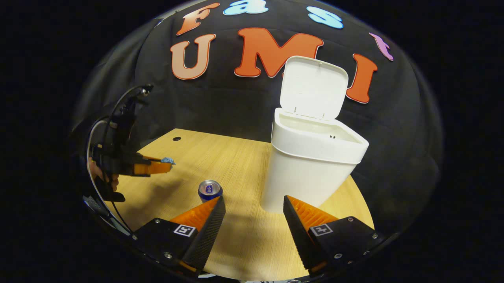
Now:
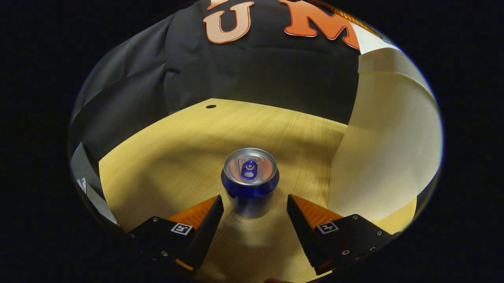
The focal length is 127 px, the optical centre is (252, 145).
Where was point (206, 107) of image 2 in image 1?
[173, 139]
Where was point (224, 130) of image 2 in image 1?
[190, 161]
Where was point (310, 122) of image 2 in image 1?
[254, 148]
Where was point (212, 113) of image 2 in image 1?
[179, 145]
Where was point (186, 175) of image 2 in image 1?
[173, 196]
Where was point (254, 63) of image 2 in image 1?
[209, 102]
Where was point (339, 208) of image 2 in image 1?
[266, 206]
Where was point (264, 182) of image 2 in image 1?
[217, 194]
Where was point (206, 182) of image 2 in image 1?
[187, 199]
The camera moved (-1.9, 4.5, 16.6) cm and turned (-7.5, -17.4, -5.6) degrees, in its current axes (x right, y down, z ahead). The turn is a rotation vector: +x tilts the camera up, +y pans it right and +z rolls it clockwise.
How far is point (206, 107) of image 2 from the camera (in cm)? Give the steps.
Same point in image 1: (173, 139)
Lens distortion: too large to triangulate
Depth ≈ 58.3 cm
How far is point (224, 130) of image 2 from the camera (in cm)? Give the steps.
Same point in image 1: (190, 161)
Lens distortion: too large to triangulate
Depth ≈ 39.4 cm
